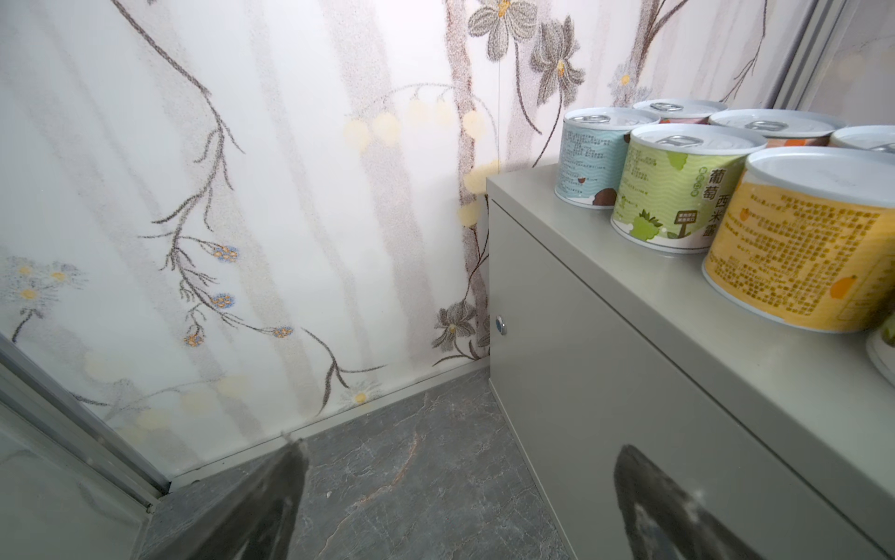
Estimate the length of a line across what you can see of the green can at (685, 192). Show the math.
True span ≈ 8.9 cm
Endpoints: (672, 252), (702, 124)
Span in pixels = √((702 − 672)² + (252 − 124)²) = 131 px
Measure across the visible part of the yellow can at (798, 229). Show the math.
True span ≈ 9.2 cm
Endpoints: (798, 147), (798, 326)
Span in pixels = 326 − 147 = 179 px
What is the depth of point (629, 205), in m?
0.223
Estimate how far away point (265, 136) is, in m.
0.338
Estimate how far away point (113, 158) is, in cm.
29.7
